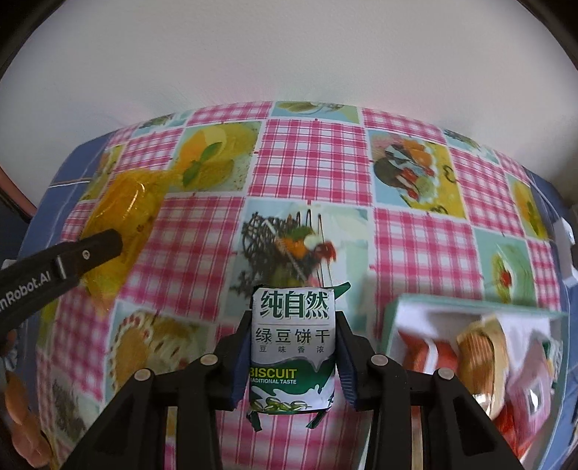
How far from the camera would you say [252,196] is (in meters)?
0.224

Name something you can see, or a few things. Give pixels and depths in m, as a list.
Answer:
- green biscuit packet [292, 348]: 0.093 m

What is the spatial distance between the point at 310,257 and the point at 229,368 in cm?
12.9

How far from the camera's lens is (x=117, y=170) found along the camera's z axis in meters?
0.278

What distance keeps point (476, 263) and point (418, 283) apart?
8.2cm

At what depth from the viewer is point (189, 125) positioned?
287 mm

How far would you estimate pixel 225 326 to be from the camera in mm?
167

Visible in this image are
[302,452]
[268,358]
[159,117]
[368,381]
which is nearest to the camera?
[368,381]

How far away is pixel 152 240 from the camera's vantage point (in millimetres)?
210

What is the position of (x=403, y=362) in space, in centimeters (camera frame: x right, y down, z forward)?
(8.6, 9.3, 13.5)

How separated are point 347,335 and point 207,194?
201 mm

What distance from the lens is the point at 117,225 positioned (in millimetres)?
122

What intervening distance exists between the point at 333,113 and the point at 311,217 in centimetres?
16.7

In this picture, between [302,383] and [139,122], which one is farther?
[139,122]

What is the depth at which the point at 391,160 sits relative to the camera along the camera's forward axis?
0.236 m

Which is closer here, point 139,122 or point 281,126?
point 281,126

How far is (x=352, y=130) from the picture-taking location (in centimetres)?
25.9

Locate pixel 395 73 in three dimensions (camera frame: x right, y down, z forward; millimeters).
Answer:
(141, -222, 226)
